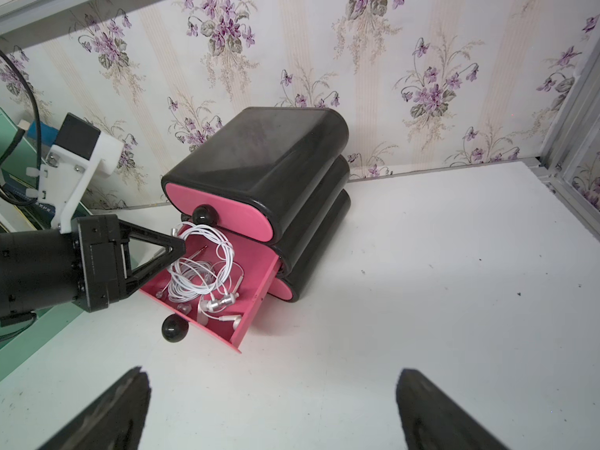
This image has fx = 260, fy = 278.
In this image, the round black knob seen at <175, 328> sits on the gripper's left.
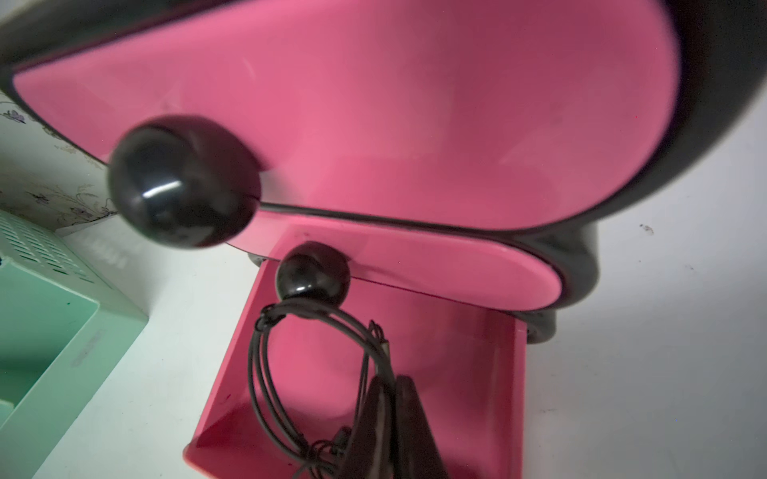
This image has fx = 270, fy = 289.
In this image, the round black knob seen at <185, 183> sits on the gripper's left.
